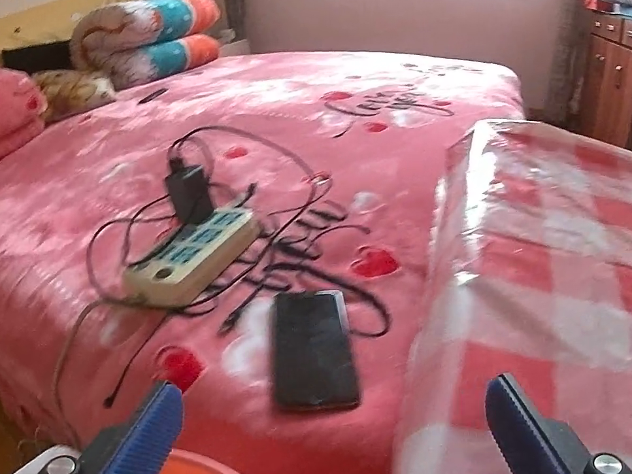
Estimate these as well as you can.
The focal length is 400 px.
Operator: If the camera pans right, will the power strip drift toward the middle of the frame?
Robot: no
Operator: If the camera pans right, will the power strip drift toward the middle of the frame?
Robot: no
